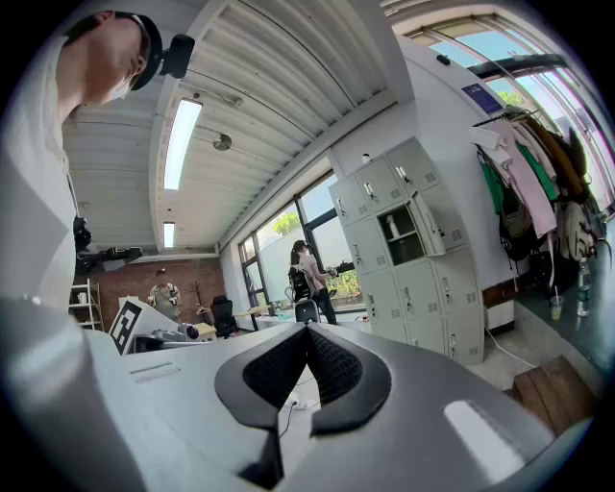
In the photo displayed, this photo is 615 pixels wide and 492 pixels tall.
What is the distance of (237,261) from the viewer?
3.77 m

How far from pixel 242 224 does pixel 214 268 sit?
6.684ft

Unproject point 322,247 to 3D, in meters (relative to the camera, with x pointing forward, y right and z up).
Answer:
(2.278, 0.226, 0.010)

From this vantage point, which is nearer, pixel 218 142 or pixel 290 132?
pixel 218 142

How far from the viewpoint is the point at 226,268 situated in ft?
13.04

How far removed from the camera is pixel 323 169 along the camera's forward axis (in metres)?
2.02

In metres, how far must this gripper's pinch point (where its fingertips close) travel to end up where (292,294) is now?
1.75

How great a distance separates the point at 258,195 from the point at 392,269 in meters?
2.56

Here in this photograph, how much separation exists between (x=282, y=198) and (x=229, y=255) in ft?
8.02

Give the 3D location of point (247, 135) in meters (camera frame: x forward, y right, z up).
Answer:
(1.414, -0.732, 1.366)

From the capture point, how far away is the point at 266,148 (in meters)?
1.72

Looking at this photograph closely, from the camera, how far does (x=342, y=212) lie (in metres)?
1.27

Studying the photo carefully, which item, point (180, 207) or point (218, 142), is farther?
point (180, 207)

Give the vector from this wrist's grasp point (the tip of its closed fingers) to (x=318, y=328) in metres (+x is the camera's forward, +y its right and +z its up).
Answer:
(-0.010, 0.014, -0.004)

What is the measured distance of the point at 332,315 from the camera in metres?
1.82

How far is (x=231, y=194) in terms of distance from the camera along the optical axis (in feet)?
7.81

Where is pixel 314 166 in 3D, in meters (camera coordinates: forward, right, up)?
(1.911, 0.094, 1.164)

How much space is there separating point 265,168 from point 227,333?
3.23 m

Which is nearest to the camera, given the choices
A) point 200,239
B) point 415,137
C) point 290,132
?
point 415,137

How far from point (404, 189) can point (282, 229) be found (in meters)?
2.26

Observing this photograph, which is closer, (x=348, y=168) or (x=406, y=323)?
(x=406, y=323)

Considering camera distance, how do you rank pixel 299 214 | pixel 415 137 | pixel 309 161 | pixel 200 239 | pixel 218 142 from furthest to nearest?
pixel 200 239 > pixel 299 214 > pixel 309 161 > pixel 218 142 > pixel 415 137

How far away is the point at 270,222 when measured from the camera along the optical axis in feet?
10.11

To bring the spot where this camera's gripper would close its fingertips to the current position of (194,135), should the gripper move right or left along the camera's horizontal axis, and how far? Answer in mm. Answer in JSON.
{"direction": "left", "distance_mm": 1270}

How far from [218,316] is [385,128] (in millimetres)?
4179

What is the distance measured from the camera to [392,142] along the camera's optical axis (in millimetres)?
1249

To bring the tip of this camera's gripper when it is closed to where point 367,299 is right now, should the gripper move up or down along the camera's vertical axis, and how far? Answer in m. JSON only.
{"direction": "down", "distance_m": 0.380}
